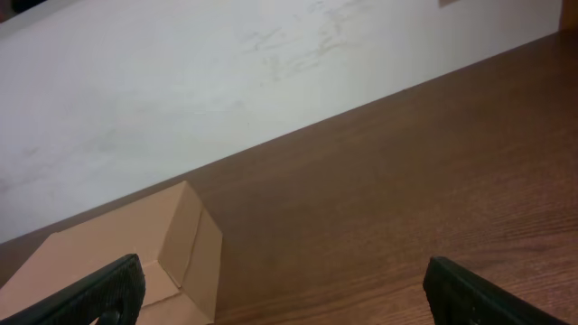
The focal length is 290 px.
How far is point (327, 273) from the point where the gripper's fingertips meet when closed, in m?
0.22

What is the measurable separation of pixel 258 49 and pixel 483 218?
45.2cm

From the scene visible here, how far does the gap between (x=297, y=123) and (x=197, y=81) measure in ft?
0.72

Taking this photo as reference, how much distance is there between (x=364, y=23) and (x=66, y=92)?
58.8 cm

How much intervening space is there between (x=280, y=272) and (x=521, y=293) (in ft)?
0.70

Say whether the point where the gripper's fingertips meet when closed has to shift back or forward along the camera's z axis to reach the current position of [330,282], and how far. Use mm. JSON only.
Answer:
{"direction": "forward", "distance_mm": 193}

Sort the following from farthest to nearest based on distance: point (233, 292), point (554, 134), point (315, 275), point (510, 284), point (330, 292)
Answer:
point (554, 134)
point (233, 292)
point (315, 275)
point (330, 292)
point (510, 284)

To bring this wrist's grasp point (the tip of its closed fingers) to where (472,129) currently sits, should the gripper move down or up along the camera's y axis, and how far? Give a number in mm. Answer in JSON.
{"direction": "up", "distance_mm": 80}

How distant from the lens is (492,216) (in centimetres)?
28.3

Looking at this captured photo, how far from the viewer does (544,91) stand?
42.2 centimetres

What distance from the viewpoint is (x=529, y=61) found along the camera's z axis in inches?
20.14

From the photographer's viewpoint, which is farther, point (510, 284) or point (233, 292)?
point (233, 292)

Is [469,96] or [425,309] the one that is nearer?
[425,309]

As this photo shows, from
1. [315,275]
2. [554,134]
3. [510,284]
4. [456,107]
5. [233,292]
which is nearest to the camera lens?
[510,284]

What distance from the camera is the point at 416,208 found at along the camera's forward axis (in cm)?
32.6

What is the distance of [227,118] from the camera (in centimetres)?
61.3

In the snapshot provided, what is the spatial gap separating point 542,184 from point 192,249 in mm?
366

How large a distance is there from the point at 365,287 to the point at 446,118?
317 mm

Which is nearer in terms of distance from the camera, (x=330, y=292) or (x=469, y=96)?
(x=330, y=292)

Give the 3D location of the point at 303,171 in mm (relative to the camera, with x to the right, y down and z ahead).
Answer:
(29, 16, 481)

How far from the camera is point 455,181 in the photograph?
338 mm

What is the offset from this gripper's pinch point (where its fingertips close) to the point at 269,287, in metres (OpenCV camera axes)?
(-0.018, 0.099, 0.215)

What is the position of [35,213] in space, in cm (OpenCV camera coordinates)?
(-60.0, 12.5, 69.4)

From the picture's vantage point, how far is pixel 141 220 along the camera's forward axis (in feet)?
1.05

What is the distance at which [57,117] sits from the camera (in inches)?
23.18

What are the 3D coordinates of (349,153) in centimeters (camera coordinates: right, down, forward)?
(10.3, -1.4, 47.7)

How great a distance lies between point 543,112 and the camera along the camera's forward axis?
0.38 meters
